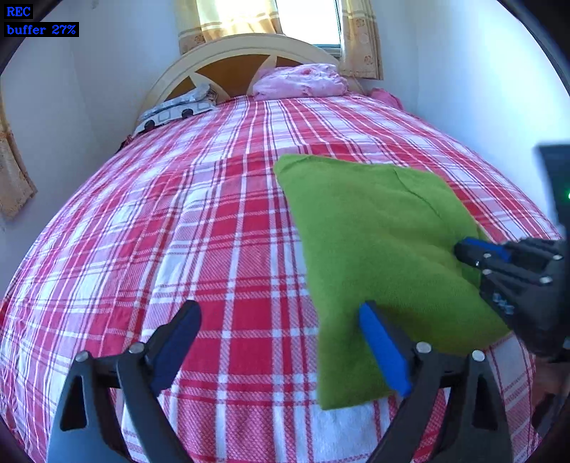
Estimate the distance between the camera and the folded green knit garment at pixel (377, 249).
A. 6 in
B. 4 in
A.
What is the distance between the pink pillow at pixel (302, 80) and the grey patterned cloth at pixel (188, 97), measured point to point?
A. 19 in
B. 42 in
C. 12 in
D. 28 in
D.
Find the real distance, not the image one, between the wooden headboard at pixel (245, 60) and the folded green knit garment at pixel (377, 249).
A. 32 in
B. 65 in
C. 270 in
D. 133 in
B.
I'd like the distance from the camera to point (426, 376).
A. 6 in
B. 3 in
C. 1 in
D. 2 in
D.
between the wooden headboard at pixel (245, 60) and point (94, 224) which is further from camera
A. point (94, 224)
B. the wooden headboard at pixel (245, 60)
B.
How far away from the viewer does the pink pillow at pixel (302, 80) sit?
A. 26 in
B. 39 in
B.
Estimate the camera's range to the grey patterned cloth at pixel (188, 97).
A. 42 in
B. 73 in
A.
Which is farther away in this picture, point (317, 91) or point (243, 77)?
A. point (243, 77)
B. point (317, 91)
A.
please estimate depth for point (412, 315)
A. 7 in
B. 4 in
B.
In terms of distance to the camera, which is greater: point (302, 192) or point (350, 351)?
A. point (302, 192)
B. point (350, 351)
A.
